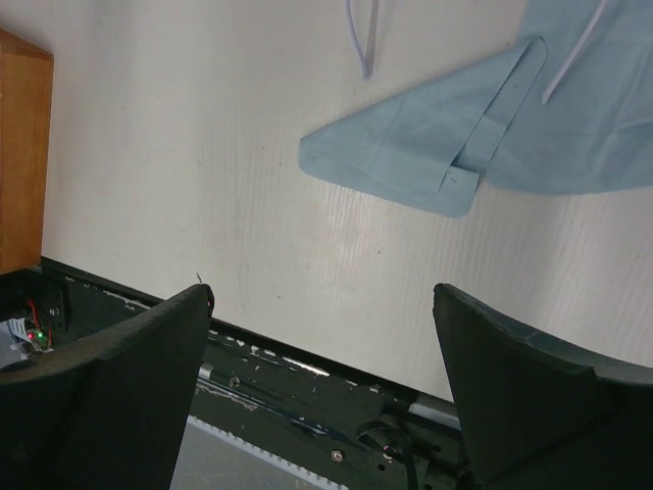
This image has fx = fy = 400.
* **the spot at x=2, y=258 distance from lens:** 18.2 inches.
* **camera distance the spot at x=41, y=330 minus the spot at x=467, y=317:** 16.0 inches.
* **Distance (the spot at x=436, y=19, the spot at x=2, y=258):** 20.5 inches.
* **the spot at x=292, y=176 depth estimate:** 12.7 inches.
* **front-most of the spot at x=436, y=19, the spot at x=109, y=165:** The spot at x=436, y=19.
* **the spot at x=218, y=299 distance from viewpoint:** 15.3 inches.
